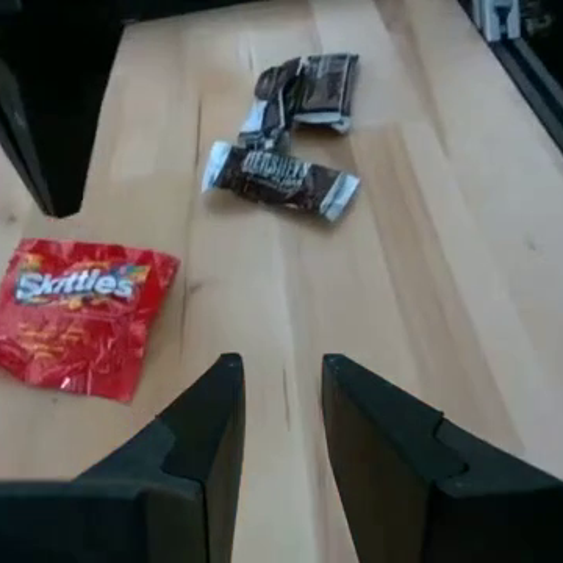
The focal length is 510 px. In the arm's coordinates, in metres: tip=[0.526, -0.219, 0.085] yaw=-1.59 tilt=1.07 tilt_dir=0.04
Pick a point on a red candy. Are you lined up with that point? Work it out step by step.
Red candy: pixel (61, 333)
Going straight down, the gripper lands at: (294, 495)
Gap right in the picture ≈ -0.094 m
Gap up in the picture ≈ 0.070 m
Picture right, in the arm's axes = (cos(yaw), sin(yaw)) = (cos(-1.59), sin(-1.59)) = (-0.019, -1.000)
Picture up, in the arm's axes = (-sin(yaw), cos(yaw)) = (1.000, -0.019)
Move = gap right * picture right + gap up * picture up = -0.094 * (-0.019, -1.000) + 0.070 * (1.000, -0.019) = (0.072, 0.093) m
Goal = tip + move = (0.526, -0.219) + (0.072, 0.093) = (0.598, -0.126) m
Length of the move = sqrt(0.072^2 + 0.093^2) = 0.118 m
Lined up (within 0.02 m)? 0.118 >= 0.02, so no
